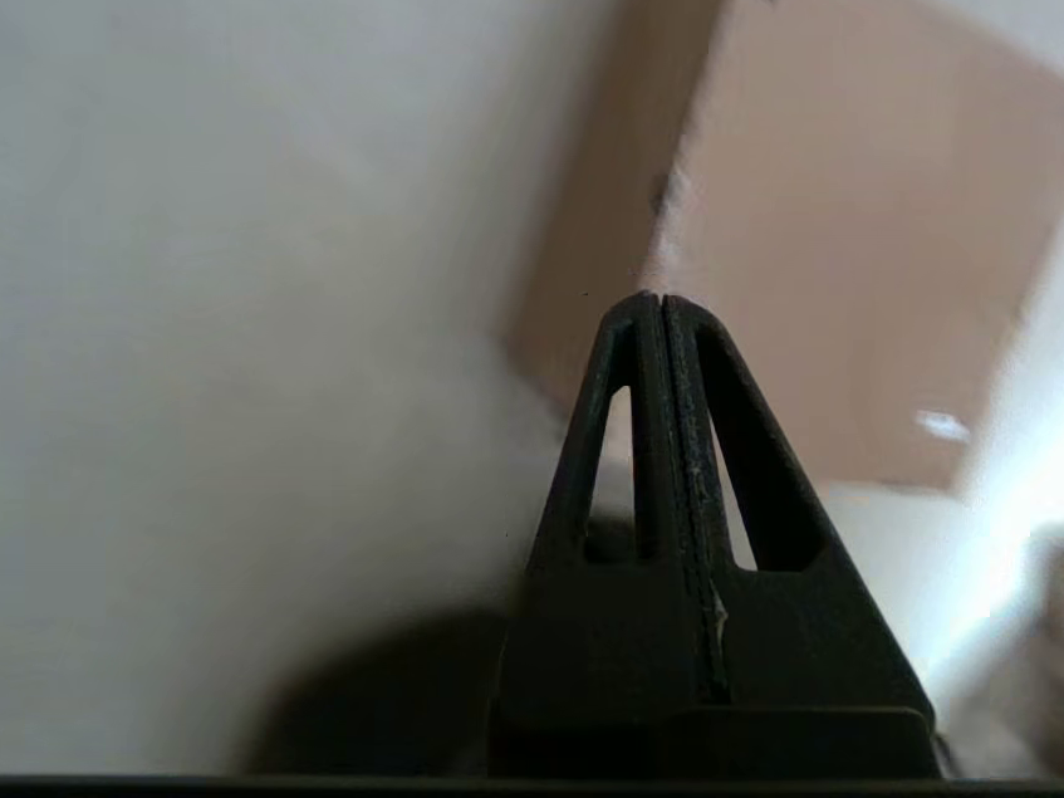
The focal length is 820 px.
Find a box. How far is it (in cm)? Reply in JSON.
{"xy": [836, 148], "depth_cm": 48.2}
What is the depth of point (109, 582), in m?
0.551
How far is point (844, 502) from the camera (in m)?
0.813
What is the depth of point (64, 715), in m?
0.578
